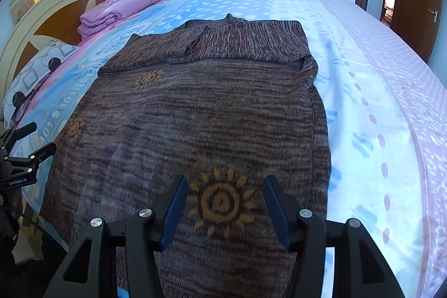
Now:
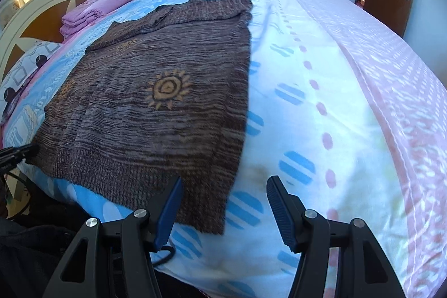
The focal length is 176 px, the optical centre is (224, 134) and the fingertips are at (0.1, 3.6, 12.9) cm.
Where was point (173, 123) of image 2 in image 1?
[232, 260]
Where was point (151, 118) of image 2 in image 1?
[201, 247]
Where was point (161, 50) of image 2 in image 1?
[201, 113]
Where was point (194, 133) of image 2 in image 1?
[260, 278]
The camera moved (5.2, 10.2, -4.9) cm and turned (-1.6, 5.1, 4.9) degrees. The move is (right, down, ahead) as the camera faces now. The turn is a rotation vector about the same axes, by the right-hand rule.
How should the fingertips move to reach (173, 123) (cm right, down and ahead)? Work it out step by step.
Match in image 1: (232, 260)
Lens distortion: too large to triangulate
Depth by eye ≈ 15.9 cm
Right of the camera ≈ -4.8 cm
Down from the camera ≈ -1.0 cm
Offset = (right, down, depth) - fingertips = (-4.8, -1.0, 15.9) - (0.1, 3.6, 12.9) = (-4.9, -4.6, 3.0) cm
Would closing now pinch that exact spot? no
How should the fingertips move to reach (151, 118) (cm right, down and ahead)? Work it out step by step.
Match in image 1: (201, 247)
Lens distortion: too large to triangulate
Depth by eye ≈ 16.5 cm
Right of the camera ≈ -7.3 cm
Down from the camera ≈ -1.6 cm
Offset = (right, down, depth) - fingertips = (-7.3, -1.6, 16.5) - (0.1, 3.6, 12.9) = (-7.4, -5.2, 3.6) cm
Would closing now pinch that exact spot? no
